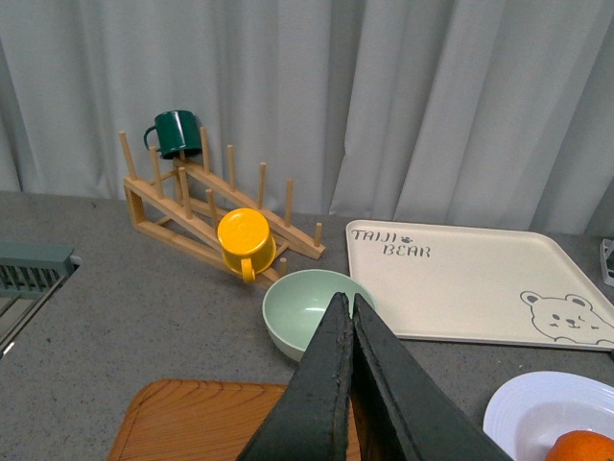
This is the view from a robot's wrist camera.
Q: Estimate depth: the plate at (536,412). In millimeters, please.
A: 392 millimeters.
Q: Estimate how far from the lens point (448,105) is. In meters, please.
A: 0.612 meters.
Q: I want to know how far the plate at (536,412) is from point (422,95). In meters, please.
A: 0.479 meters.
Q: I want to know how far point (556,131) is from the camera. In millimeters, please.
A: 646 millimeters.
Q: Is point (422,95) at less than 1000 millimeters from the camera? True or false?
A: True.
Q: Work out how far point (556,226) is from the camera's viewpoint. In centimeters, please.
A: 76.2 centimeters.
